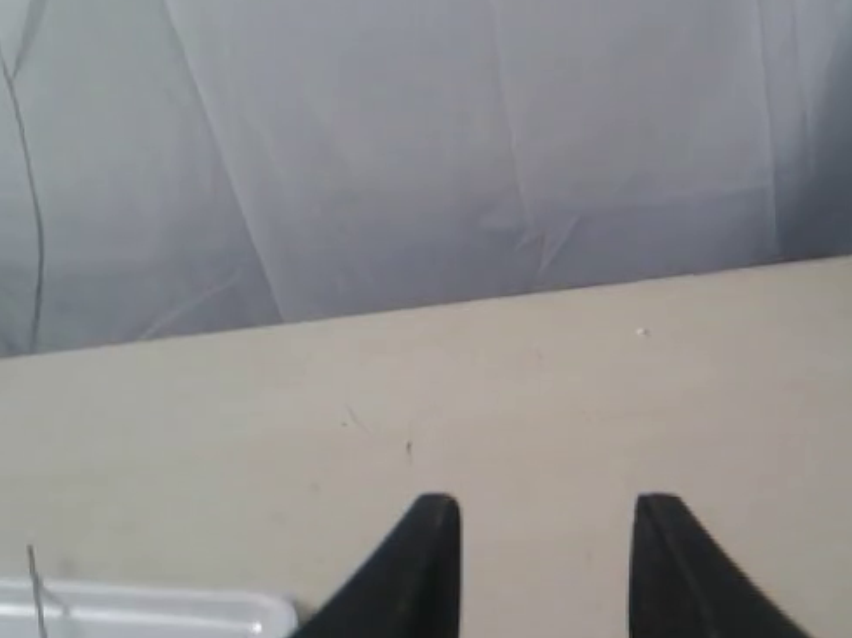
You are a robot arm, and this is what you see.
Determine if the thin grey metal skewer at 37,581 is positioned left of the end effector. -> Yes.
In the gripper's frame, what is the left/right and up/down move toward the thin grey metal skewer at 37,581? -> Left 26.0 cm / down 20.5 cm.
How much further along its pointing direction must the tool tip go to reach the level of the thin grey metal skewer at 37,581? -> Roughly 27.3 cm.
